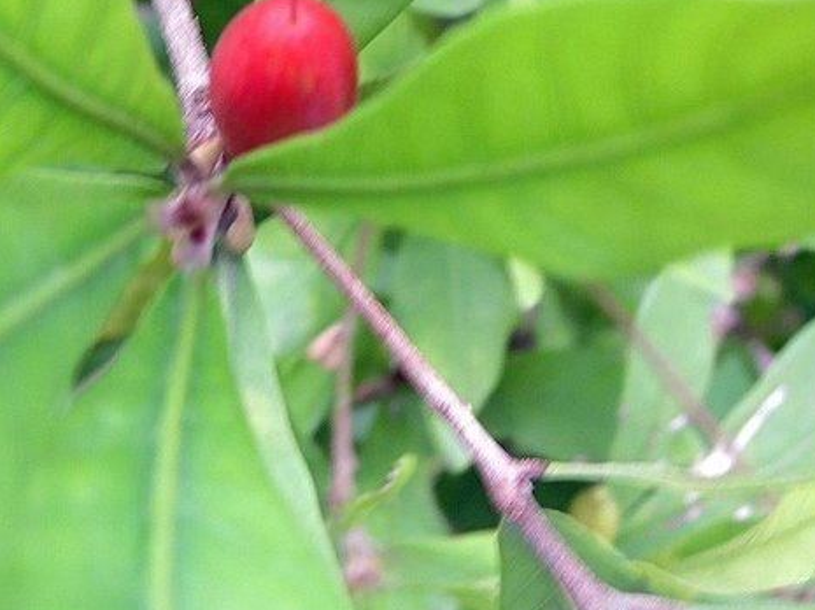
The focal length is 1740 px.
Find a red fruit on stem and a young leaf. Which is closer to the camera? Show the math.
Red fruit on stem: pixel (281, 72), depth ≈ 19.3 cm
Young leaf: pixel (680, 111), depth ≈ 15.1 cm
Compare the depths: 15.1 < 19.3
Closer: young leaf
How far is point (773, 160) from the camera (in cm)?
14.9
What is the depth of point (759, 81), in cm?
14.5
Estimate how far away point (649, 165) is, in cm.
15.8
